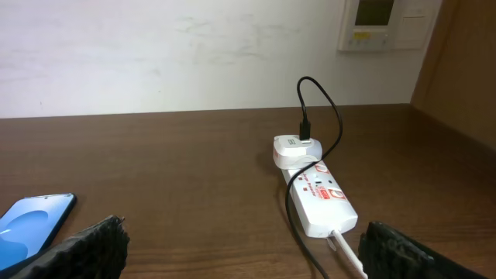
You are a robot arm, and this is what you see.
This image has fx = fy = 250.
left or right for the phone at (33, 219)
=> left
fingertips to the phone at (33, 219), forward component along the gripper's pointing direction only? In mm, please.
=> 162
